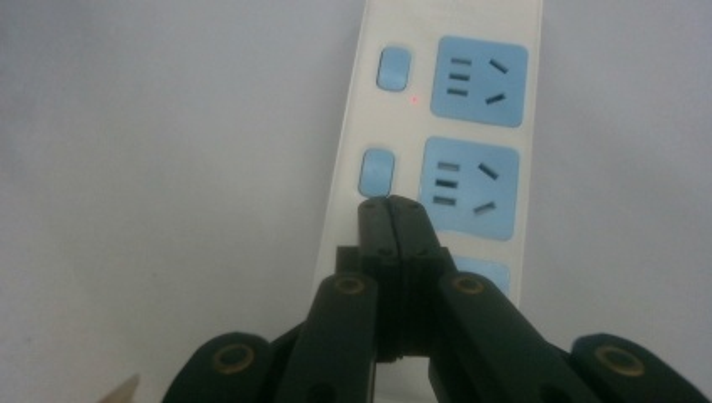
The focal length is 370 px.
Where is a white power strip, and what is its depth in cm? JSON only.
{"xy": [439, 130], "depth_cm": 13.6}
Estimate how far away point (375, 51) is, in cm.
14.4
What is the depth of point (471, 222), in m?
0.129
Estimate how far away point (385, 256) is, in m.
0.081
